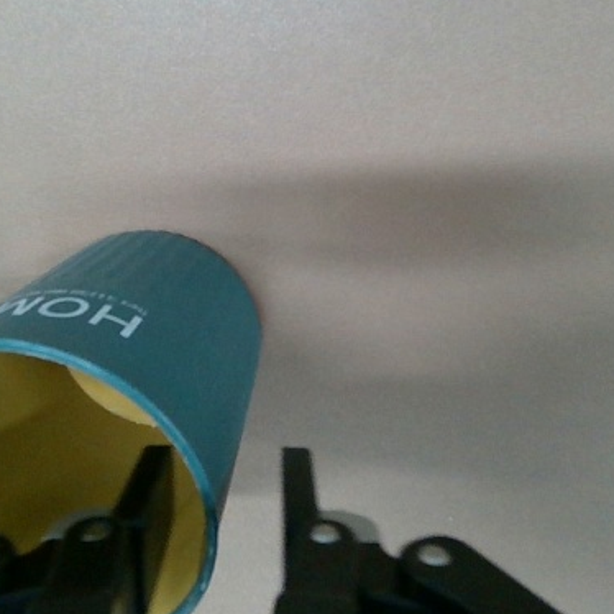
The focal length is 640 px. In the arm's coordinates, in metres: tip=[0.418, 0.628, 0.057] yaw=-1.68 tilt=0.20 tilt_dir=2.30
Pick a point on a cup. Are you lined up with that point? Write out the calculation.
Cup: pixel (13, 427)
Where the gripper would land: (229, 485)
Error right in the picture ≈ -0.071 m
Error up in the picture ≈ -0.001 m
Picture right, in the arm's axes = (cos(yaw), sin(yaw)) = (cos(-1.68), sin(-1.68)) = (-0.109, -0.994)
Picture up, in the arm's axes = (-sin(yaw), cos(yaw)) = (0.994, -0.109)
Move = error right * picture right + error up * picture up = -0.071 * (-0.109, -0.994) + (-0.001) * (0.994, -0.109) = (0.007, 0.071) m
Target = tip + move = (0.418, 0.628) + (0.007, 0.071) = (0.425, 0.699) m
Length of the move = sqrt(0.007^2 + 0.071^2) = 0.071 m
Lined up (within 0.02 m)? 0.071 >= 0.02, so no
